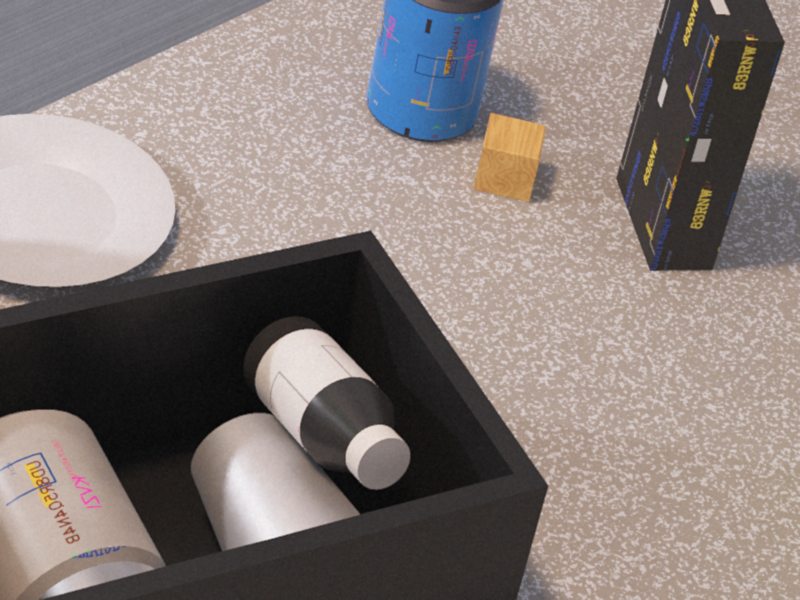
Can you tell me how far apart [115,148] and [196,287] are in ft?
0.862

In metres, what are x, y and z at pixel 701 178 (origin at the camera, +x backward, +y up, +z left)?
(-1.563, 0.073, -0.181)

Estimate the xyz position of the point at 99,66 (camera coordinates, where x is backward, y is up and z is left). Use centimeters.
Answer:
(-195.4, 17.6, 22.6)

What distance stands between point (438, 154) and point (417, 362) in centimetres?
32.5

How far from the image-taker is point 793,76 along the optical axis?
1788mm

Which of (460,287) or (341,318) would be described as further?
(460,287)

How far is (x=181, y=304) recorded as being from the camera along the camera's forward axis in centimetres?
136.1

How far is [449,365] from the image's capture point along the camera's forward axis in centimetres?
134.1

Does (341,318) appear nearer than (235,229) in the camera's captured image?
Yes

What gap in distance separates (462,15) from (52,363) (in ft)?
1.295

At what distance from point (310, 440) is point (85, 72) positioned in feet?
2.273

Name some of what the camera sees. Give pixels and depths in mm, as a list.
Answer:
- bottle (326, 401): 1320 mm
- box (696, 126): 1534 mm

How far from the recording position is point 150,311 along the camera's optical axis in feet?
4.441

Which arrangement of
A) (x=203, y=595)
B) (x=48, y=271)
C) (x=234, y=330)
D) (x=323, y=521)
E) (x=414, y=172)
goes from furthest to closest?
1. (x=414, y=172)
2. (x=48, y=271)
3. (x=234, y=330)
4. (x=323, y=521)
5. (x=203, y=595)

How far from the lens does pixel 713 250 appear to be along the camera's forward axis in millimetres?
1607

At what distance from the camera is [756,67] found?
1510 millimetres

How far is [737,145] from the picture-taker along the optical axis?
5.085 ft

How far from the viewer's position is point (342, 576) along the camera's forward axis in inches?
49.55
